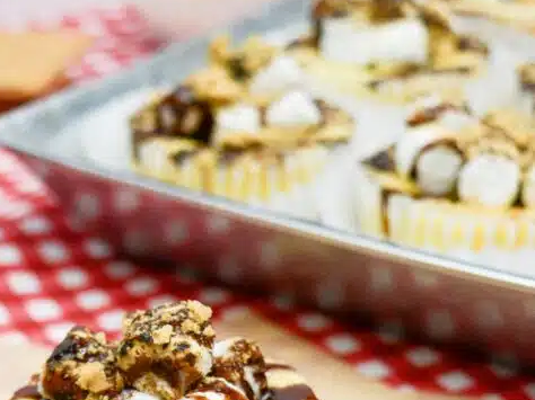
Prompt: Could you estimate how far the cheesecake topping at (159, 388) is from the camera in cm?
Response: 36.5

